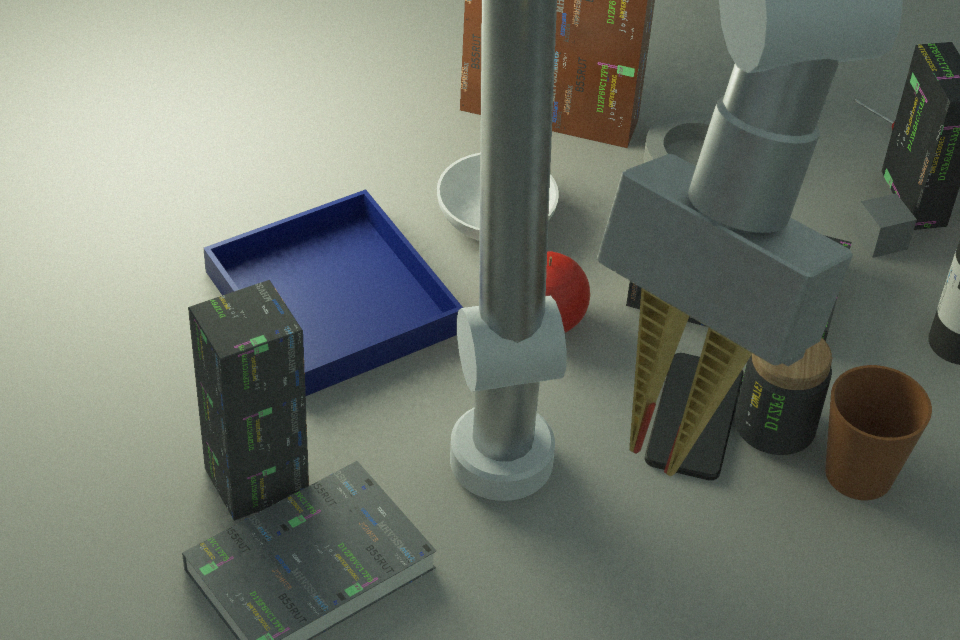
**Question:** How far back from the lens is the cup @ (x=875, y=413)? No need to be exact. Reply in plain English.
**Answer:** Depth: 1.6 m.

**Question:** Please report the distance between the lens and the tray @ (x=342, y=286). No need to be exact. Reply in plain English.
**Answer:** 1.8 m, roughly.

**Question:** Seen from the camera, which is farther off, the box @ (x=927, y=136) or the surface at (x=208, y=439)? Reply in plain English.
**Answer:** I think the box @ (x=927, y=136).

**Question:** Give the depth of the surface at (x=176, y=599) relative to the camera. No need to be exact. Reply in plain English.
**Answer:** 1.5 m or so.

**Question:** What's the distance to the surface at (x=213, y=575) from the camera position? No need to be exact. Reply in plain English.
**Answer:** Somewhere near 1.5 m.

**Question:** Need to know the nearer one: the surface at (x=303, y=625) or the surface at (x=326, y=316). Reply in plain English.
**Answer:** The surface at (x=303, y=625).

